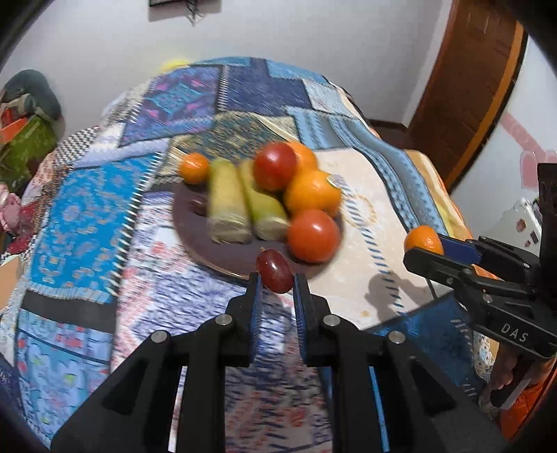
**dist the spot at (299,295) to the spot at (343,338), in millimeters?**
approx. 36 millimeters

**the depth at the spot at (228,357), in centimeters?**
approx. 6.6 centimeters

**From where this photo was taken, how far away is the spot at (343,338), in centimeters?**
approx. 6.7 centimeters

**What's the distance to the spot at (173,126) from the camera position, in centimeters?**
approx. 34.3 centimeters

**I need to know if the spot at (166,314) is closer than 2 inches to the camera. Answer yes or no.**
no

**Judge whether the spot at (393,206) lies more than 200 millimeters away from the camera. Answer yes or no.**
yes

